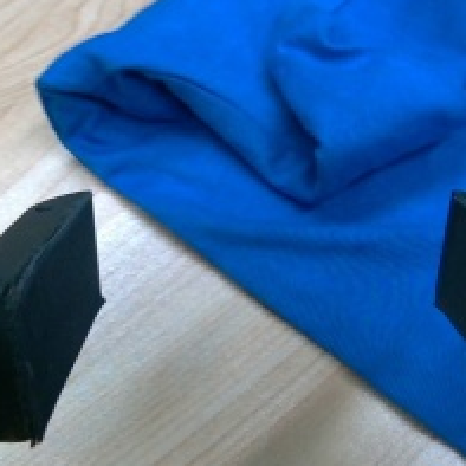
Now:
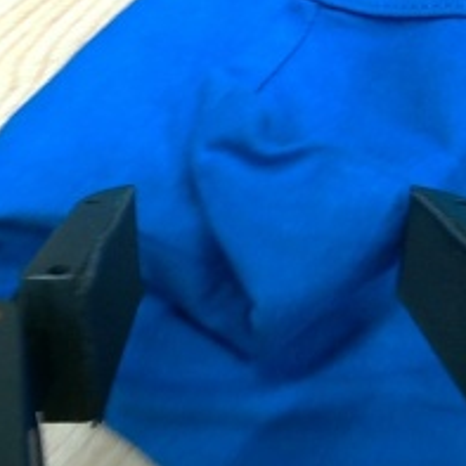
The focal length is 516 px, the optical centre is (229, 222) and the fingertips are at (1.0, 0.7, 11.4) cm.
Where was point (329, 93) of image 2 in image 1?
[377, 24]
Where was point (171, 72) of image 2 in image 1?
[254, 1]
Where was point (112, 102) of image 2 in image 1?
[211, 13]
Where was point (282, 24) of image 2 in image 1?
out of view
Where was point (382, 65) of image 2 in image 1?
[419, 4]
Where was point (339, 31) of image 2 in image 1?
out of view
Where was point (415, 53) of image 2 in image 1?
out of view
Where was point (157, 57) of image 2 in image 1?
out of view
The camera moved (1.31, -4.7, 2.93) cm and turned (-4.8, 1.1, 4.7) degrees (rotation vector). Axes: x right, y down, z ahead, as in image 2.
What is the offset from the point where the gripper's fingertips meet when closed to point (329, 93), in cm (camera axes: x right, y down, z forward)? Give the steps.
Match in image 1: (377, 24)
Lens distortion: small
Corrected for the turn = (377, 24) rotated by (4.8, -1.1, -4.7) degrees = (353, -38)
Shift in y = -38 - 93 = -131 px
Pixels from centre = -38 - 222 = -260 px
Depth = (focal length · move down - pixels from centre · move ahead) / shift = (516 · (-4.7) - (-260) · 2.93) / (-131) = (-2425.2 - (-761.8)) / (-131) = -1663.4 / (-131) = 12.7 cm
Right of the camera = (x - centre x) · depth / focal length = (329 - 229) · 12.7 / 516 = 2.5 cm
Down from the camera = (y - centre y) · depth / focal length = (93 - 222) · 12.7 / 516 = -3.2 cm
Offset = (right, down, depth) - fingertips = (2.5, -3.2, 12.7) - (1.0, 0.7, 11.4) = (1.5, -3.9, 1.3) cm
Between the fingers? no
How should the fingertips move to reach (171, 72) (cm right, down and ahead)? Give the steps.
Match in image 1: (254, 1)
Lens distortion: small
Corrected for the turn = (254, 1) rotated by (4.8, -1.1, -4.7) degrees = (224, -53)
Shift in y = -53 - 72 = -125 px
Pixels from centre = -53 - 222 = -275 px
Depth = (focal length · move down - pixels from centre · move ahead) / shift = (516 · (-4.7) - (-275) · 2.93) / (-125) = (-2425.2 - (-805.75)) / (-125) = -1619.45 / (-125) = 13.0 cm
Right of the camera = (x - centre x) · depth / focal length = (171 - 229) · 13.0 / 516 = -1.5 cm
Down from the camera = (y - centre y) · depth / focal length = (72 - 222) · 13.0 / 516 = -3.8 cm
Offset = (right, down, depth) - fingertips = (-1.5, -3.8, 13.0) - (1.0, 0.7, 11.4) = (-2.5, -4.5, 1.6) cm
Between the fingers? no
